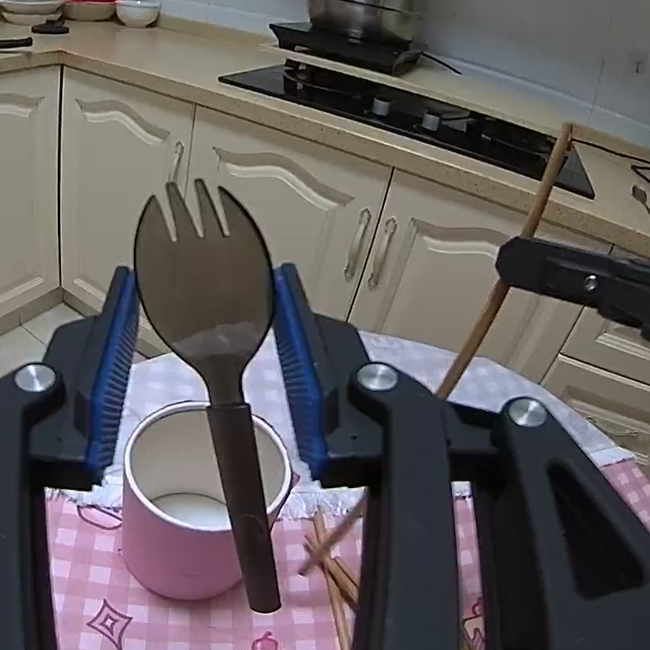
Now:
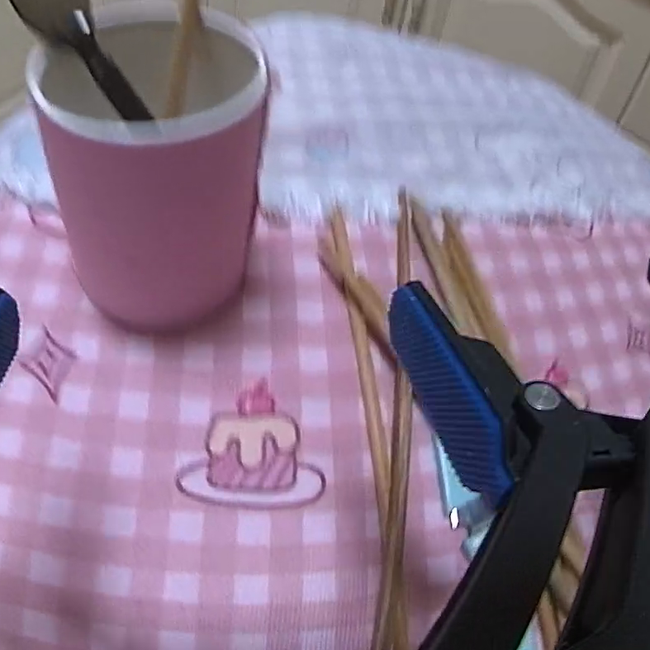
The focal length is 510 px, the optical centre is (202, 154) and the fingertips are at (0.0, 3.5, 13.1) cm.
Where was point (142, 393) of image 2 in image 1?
[183, 643]
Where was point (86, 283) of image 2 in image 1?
[134, 571]
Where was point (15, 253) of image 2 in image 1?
[69, 542]
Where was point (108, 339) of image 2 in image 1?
[154, 608]
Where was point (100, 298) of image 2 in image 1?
[147, 581]
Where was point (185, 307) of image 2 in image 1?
[214, 588]
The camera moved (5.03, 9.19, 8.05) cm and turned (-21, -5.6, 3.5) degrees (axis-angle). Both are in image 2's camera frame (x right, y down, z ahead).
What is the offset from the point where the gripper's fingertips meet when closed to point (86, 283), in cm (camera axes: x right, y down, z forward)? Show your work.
Same point in image 1: (134, 571)
Lens distortion: significant, but it mostly cancels in the depth
Without the rotation = (134, 571) rotated by (21, 5.6, -3.5) degrees = (208, 322)
Shift in x = 208 - 86 = 122 px
Pixels from centre = 208 - 202 = 6 px
Depth = (focal length * move right - pixels from centre * move ahead) / shift = (510 * 5.03 - 6 * 8.05) / 122 = (2565.3 - 48.3) / 122 = 2517 / 122 = 20.6 cm
Right of the camera ~ -4.9 cm
Down from the camera ~ 5.5 cm
Offset = (right, down, depth) - fingertips = (-4.9, 5.5, 20.6) - (0.0, 3.5, 13.1) = (-4.9, 2.0, 7.5) cm
Between the fingers? no
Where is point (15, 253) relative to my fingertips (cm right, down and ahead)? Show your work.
Same point in image 1: (69, 542)
Lens distortion: too large to triangulate
Estimated depth ~ 23.5 cm
Right of the camera ~ -9.2 cm
Down from the camera ~ 4.8 cm
Offset = (right, down, depth) - fingertips = (-9.2, 4.8, 23.5) - (0.0, 3.5, 13.1) = (-9.2, 1.3, 10.4) cm
Between the fingers? no
